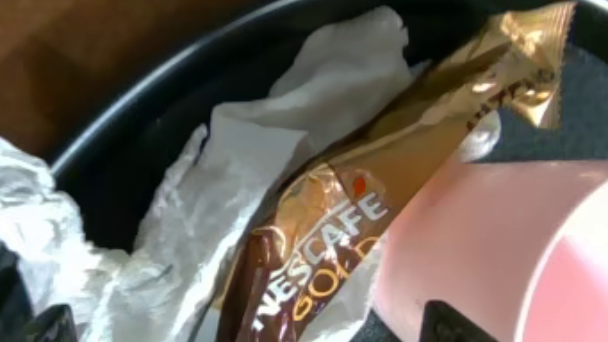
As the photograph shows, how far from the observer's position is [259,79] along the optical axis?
0.180 meters

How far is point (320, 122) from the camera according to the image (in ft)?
0.537

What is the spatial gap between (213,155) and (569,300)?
4.43 inches

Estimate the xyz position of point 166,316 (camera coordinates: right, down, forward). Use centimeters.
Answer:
(-3.2, 3.4, 13.6)

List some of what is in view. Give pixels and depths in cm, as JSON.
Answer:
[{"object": "pink cup", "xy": [591, 289], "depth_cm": 17.4}, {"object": "wrapper", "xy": [368, 216], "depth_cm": 15.3}]

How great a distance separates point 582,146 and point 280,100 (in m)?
0.136

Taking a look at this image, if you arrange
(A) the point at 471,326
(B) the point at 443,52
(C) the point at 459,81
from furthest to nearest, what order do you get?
(B) the point at 443,52 → (C) the point at 459,81 → (A) the point at 471,326

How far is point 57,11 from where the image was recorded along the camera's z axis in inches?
6.26

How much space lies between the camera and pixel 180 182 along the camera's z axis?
0.154 m

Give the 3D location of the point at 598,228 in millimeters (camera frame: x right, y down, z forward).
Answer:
(80, 16, 167)

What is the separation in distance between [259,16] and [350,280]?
3.07 inches

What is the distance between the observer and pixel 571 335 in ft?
0.574

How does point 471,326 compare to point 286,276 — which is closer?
point 471,326

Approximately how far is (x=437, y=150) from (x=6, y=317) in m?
0.127

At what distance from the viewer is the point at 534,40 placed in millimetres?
186

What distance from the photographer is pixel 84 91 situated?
164 mm

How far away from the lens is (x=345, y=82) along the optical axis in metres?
0.169

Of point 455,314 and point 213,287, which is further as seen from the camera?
point 213,287
